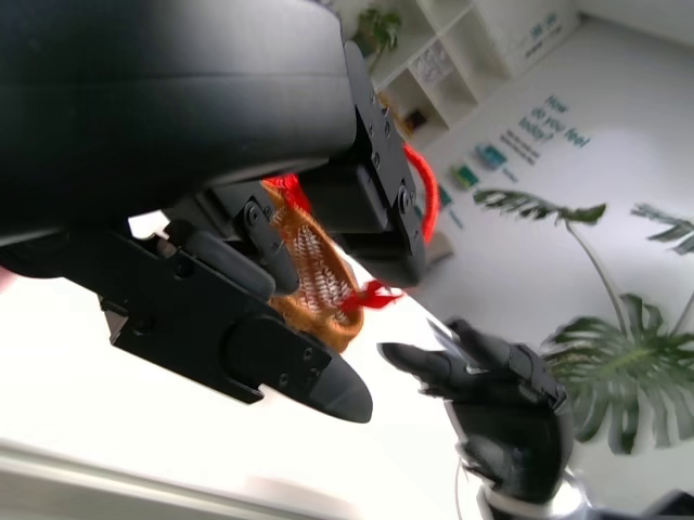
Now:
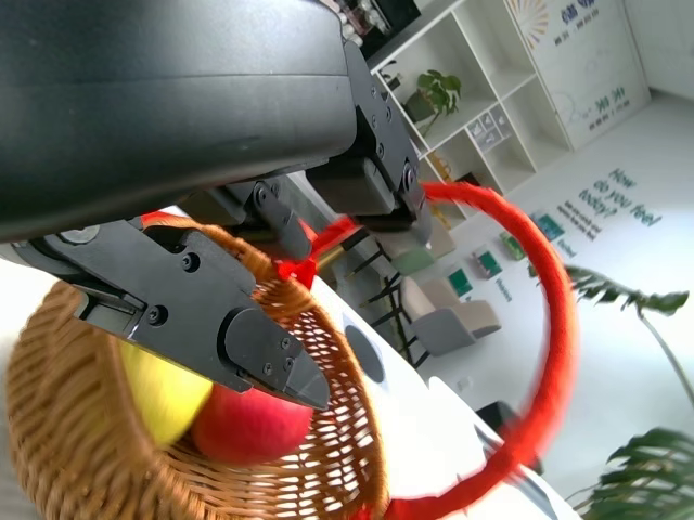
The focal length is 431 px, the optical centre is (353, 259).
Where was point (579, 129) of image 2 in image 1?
[516, 58]
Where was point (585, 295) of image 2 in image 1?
[522, 215]
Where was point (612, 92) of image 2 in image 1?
[544, 19]
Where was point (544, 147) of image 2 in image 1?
[485, 79]
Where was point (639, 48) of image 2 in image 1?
out of view
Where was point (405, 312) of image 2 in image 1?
hidden
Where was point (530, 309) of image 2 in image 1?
[480, 234]
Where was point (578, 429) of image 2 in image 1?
[526, 333]
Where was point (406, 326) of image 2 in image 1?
hidden
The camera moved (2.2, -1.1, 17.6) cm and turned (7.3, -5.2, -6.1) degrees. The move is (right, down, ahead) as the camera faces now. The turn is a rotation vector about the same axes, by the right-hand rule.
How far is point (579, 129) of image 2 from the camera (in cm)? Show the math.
Match in image 1: (516, 58)
Lens distortion: small
With the camera's turn undone = (516, 58) rotated by (-7.3, 5.2, 6.1) degrees = (571, 135)
Parallax in x = 571 − 579 = -8 px, too small to triangulate
Estimated depth ≈ 360.1 cm
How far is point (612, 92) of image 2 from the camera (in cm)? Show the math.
Match in image 1: (544, 19)
Lens distortion: small
With the camera's turn undone = (544, 19) rotated by (-7.3, 5.2, 6.1) degrees = (602, 100)
Parallax in x = 602 − 612 = -10 px
Pixels from centre = 602 − 353 = 249 px
Depth = (focal length × move right − pixels from centre × move ahead) / parallax = (431 × 2.2 − 249 × 17.6) / (-10) = (948.2 − 4382.4) / (-10) = -3434.2 / (-10) = 343.4 cm
